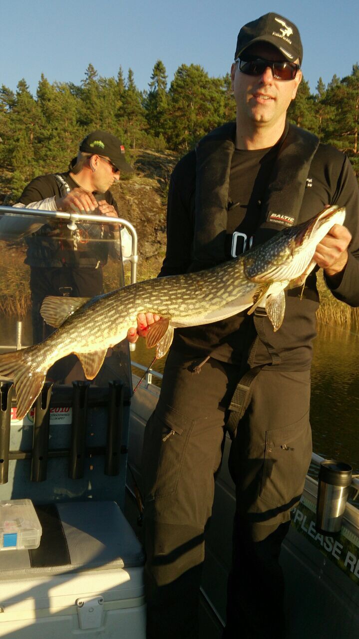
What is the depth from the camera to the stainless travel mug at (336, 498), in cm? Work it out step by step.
Edges: (335, 461), (331, 535)
Actual span across the view: about 30.8 cm
Span in the image = sqrt((335 - 331)^2 + (535 - 461)^2) = 74 px
Focal length: about 550 px
Distance = focal length * actual span / span in the image = 550 * 30.8 / 74 = 228.9 cm
